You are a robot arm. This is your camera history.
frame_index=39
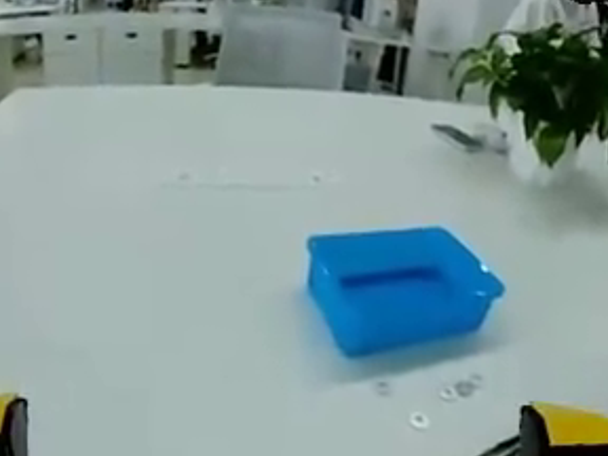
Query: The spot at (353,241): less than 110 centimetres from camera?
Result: yes
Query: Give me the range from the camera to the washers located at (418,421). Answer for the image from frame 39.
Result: 32.4 centimetres
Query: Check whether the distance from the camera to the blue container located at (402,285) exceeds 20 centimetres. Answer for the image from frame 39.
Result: yes
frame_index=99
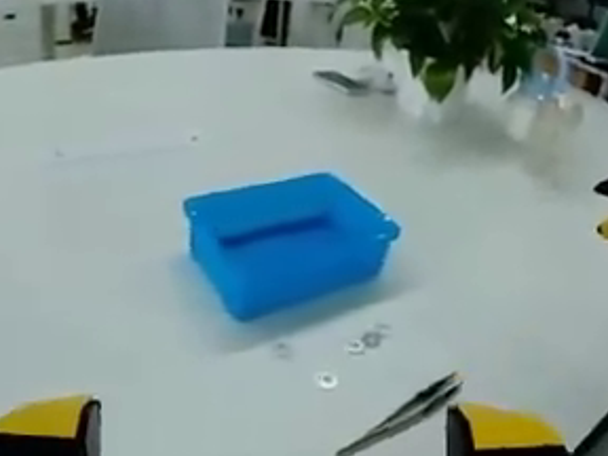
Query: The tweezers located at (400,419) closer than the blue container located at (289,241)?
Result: yes
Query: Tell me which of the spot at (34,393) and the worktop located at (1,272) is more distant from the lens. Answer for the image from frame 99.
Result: the worktop located at (1,272)
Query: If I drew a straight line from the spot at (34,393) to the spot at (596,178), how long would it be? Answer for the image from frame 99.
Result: 92.7 centimetres
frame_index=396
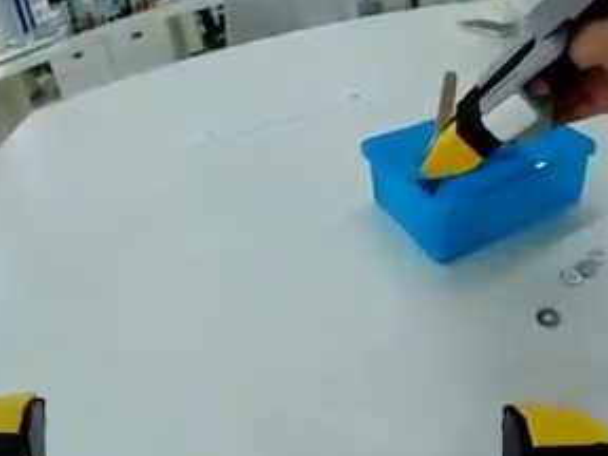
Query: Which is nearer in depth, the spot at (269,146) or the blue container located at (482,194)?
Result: the blue container located at (482,194)
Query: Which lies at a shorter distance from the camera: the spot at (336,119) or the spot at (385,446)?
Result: the spot at (385,446)
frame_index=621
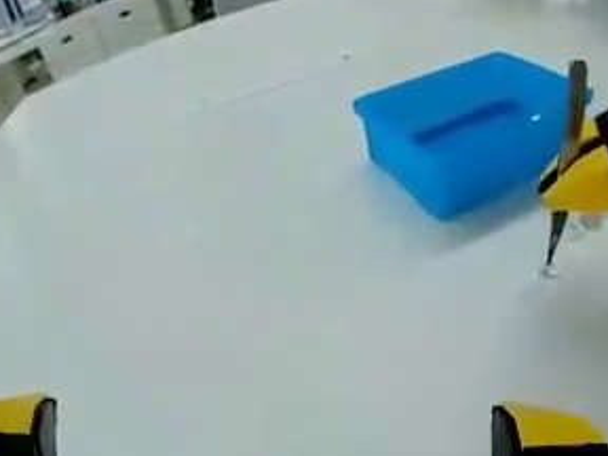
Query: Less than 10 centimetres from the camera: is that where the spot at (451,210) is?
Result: no
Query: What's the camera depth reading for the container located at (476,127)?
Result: 37.3 centimetres
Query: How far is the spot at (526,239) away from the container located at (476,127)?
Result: 14.3 centimetres
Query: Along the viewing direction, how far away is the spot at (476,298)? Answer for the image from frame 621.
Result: 24.6 centimetres
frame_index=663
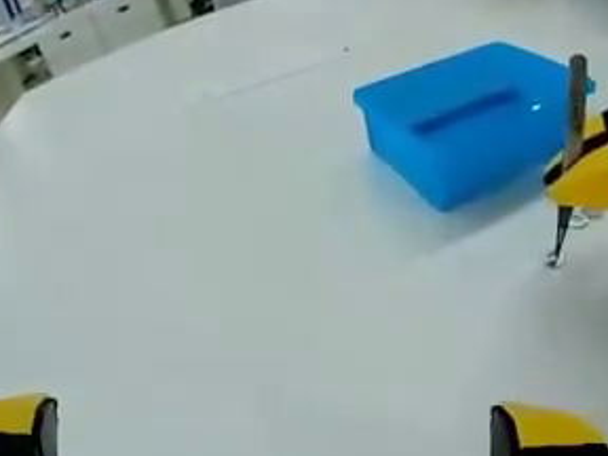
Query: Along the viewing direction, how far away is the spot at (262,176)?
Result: 38.4 centimetres
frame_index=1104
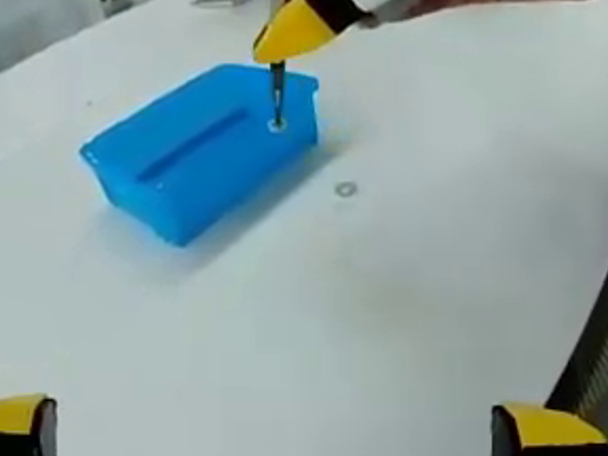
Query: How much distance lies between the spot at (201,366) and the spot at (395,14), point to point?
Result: 21.2 centimetres
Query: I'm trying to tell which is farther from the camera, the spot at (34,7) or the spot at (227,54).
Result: the spot at (34,7)
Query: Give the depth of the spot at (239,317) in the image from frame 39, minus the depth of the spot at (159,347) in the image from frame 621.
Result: 13.5 centimetres
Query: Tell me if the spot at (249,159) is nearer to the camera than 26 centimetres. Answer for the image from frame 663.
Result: no
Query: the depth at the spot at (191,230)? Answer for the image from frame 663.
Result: 35.0 centimetres
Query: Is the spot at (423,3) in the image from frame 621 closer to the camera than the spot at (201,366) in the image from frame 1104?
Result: no
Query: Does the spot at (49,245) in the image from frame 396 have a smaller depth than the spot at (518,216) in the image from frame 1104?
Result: no
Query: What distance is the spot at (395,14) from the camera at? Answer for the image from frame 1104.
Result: 20.8 centimetres
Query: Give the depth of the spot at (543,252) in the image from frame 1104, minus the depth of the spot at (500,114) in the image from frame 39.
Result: -61.4 centimetres
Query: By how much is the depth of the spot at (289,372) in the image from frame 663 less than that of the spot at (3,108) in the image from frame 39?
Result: 59.1 centimetres
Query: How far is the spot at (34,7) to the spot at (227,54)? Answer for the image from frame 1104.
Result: 126.7 centimetres
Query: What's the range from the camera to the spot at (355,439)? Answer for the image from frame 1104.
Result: 18.6 centimetres
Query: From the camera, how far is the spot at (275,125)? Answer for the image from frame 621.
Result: 46.6 centimetres
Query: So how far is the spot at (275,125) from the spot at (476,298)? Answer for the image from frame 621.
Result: 29.7 centimetres
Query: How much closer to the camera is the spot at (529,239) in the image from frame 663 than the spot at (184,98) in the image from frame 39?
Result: 72.5 centimetres
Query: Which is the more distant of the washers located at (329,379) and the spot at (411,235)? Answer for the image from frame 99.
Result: the spot at (411,235)
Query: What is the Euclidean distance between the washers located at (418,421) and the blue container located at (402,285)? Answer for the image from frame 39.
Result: 17.3 centimetres
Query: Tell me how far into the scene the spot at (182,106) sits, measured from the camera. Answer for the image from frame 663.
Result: 55.9 centimetres
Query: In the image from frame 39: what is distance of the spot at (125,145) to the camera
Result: 71.4 centimetres
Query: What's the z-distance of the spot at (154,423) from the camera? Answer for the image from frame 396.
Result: 23.9 centimetres
